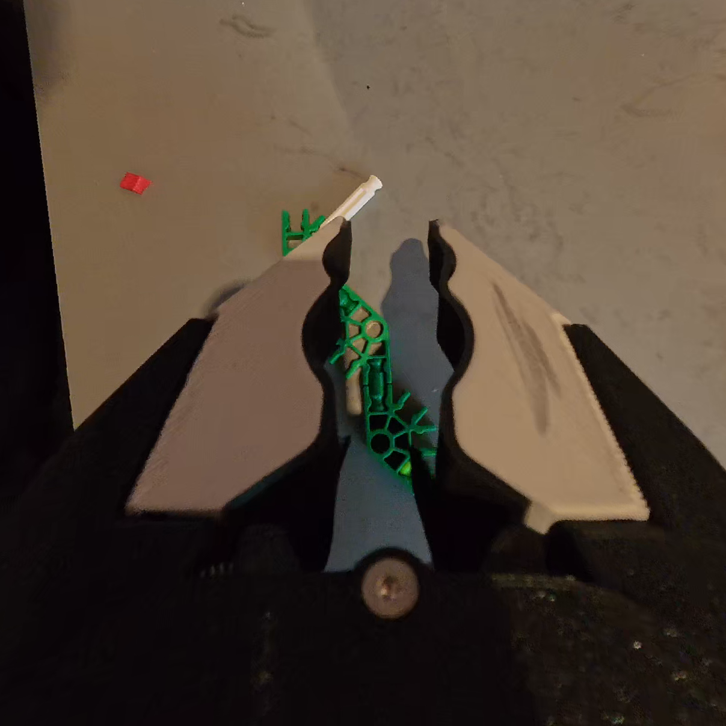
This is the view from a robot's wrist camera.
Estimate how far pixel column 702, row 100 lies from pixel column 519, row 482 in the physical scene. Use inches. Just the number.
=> 8.1
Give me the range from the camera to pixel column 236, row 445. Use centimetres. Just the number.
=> 7.5
